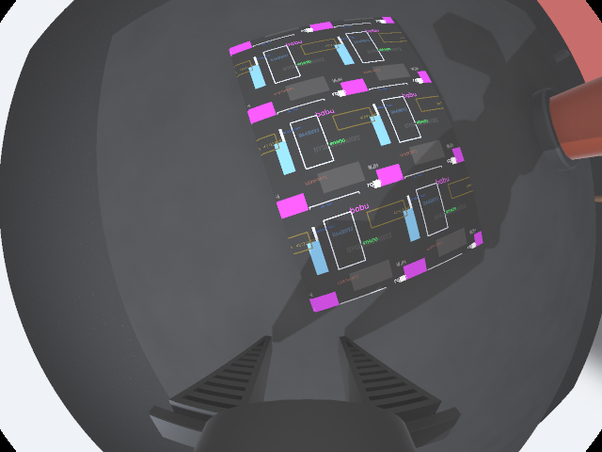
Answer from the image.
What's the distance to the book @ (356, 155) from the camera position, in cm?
11.8
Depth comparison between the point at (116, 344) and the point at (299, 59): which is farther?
point at (116, 344)
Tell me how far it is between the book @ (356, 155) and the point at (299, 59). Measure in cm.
7.2
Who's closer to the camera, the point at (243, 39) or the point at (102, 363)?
point at (243, 39)
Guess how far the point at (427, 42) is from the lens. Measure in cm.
11.9
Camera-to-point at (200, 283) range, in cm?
13.5
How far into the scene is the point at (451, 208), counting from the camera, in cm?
11.9
